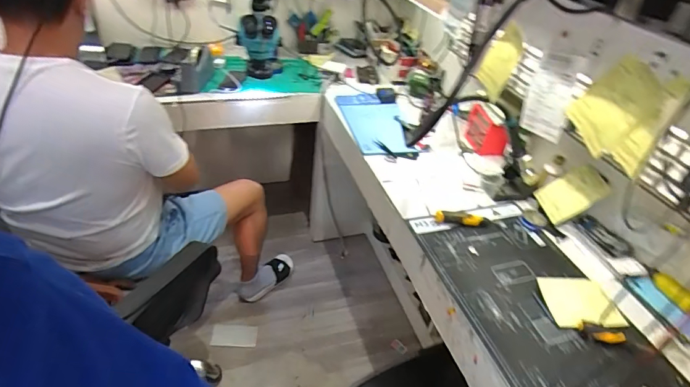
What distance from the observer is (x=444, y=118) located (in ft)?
3.86

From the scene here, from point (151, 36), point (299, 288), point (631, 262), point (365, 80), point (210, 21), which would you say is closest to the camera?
point (631, 262)

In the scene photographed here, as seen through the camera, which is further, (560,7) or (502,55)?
(502,55)

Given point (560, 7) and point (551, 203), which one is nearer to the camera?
point (560, 7)

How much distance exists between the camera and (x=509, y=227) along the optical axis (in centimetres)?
102.3

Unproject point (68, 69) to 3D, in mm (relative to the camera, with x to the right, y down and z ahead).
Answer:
(-482, -217, 720)

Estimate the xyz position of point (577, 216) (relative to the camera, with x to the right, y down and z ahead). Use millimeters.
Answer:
(571, 57, 1010)

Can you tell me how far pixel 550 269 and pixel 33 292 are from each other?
3.077ft

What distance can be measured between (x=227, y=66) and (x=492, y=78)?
2.832 feet

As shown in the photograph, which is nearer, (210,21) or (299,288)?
(210,21)

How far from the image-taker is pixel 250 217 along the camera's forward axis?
1409 mm

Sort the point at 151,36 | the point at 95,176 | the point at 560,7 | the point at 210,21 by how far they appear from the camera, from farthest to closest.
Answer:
the point at 151,36
the point at 210,21
the point at 95,176
the point at 560,7

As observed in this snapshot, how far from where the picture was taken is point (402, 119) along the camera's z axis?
1.36 m

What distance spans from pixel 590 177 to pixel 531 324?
426mm

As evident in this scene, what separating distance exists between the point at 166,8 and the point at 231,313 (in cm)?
108.8

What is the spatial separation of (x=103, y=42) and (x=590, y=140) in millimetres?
1464

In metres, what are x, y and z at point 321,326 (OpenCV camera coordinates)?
(-0.093, 0.519, 1.610)

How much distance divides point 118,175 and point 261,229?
672 millimetres

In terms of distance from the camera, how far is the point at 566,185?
104.6 centimetres

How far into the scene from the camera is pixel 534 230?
1.03 meters

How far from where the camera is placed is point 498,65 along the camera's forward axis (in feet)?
2.84

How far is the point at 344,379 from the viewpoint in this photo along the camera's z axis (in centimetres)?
144.3

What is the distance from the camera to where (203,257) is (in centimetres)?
98.2
